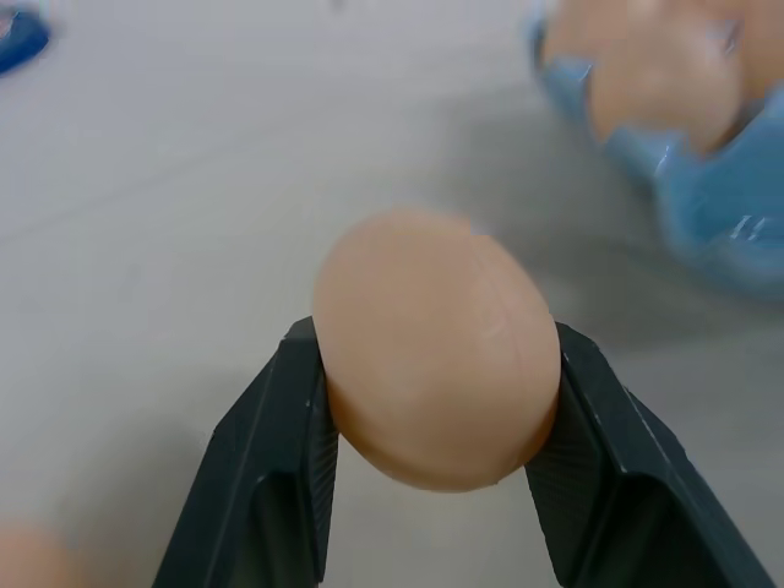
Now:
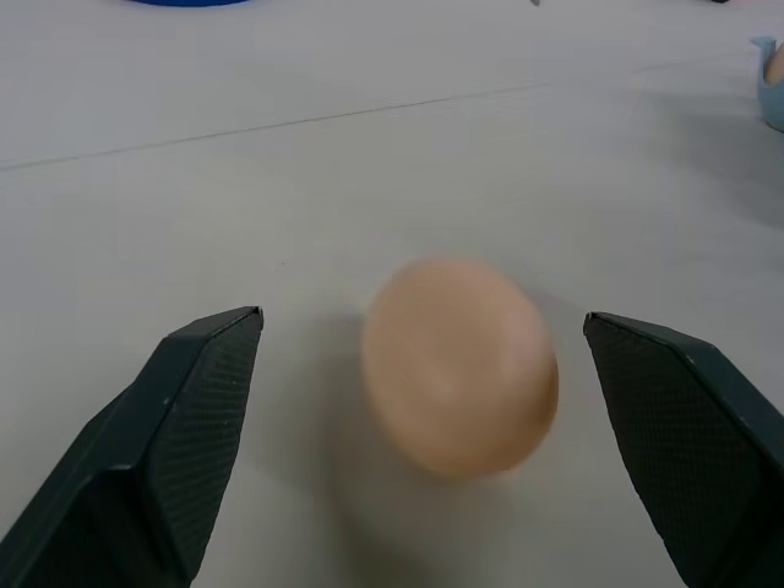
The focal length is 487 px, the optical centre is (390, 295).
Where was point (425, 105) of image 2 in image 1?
[196, 187]
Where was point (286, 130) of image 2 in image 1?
[32, 259]
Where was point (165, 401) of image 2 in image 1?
on the gripper
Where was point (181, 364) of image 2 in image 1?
on the gripper
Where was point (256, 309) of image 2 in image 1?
on the gripper
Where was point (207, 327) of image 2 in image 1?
on the gripper
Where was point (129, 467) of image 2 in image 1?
on the gripper
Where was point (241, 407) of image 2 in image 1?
on the gripper
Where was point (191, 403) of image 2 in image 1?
on the gripper
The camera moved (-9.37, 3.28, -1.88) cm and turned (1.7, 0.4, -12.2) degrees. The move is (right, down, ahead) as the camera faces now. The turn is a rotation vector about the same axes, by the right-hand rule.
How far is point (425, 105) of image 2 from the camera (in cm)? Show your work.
Match in image 1: (196, 187)
Lens distortion: small
Corrected for the turn = (196, 187) rotated by (-1.7, -0.4, 12.2) degrees = (219, 163)
Shift in x = 219 − 425 = -206 px
Pixels from centre = 219 − 390 = -171 px
Depth = (focal length × move right − pixels from centre × move ahead) / shift = (487 × (-9.37) − (-171) × (-1.88)) / (-206) = (-4563.19 − 321.48) / (-206) = -4884.67 / (-206) = 23.7 cm
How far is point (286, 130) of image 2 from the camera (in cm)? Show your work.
Match in image 1: (32, 259)
Lens distortion: small
Corrected for the turn = (32, 259) rotated by (-1.7, -0.4, 12.2) degrees = (42, 198)
Shift in x = 42 − 286 = -244 px
Pixels from centre = 42 − 390 = -348 px
Depth = (focal length × move right − pixels from centre × move ahead) / shift = (487 × (-9.37) − (-348) × (-1.88)) / (-244) = (-4563.19 − 654.24) / (-244) = -5217.43 / (-244) = 21.4 cm
